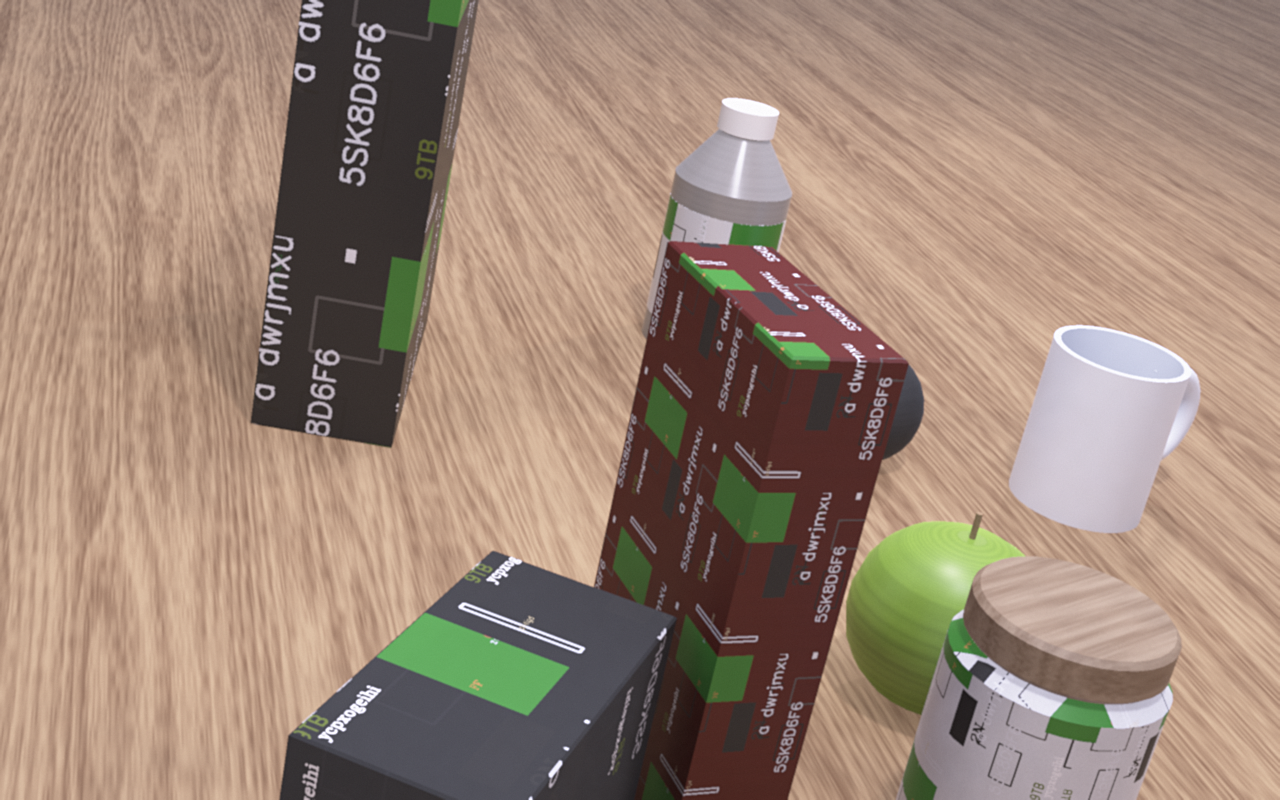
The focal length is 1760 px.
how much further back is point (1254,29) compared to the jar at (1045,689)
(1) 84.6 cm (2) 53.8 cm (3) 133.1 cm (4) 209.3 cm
4
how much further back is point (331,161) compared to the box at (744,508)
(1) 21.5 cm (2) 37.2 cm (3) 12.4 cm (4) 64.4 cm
1
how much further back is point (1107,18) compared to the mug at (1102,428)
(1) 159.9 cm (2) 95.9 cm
1
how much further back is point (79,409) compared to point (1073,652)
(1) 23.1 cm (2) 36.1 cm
1
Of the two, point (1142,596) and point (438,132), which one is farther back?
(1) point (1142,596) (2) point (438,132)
2
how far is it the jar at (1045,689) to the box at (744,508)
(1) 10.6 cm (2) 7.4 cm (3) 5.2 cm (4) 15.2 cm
1
